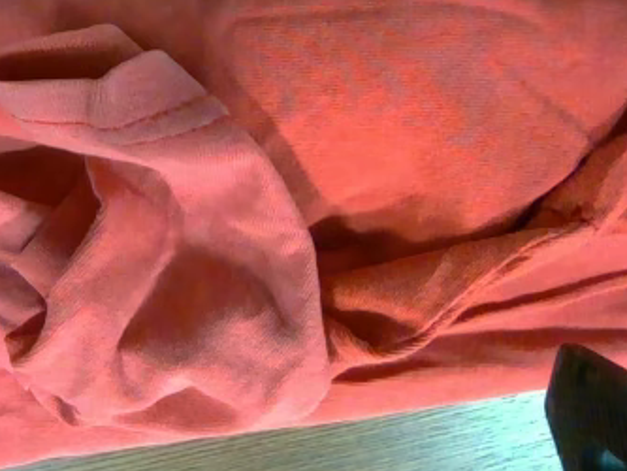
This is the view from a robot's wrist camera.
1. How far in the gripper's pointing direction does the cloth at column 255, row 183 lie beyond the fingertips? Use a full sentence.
The cloth at column 255, row 183 lies ahead of the gripper tips, along the gripper axis, by 51mm.
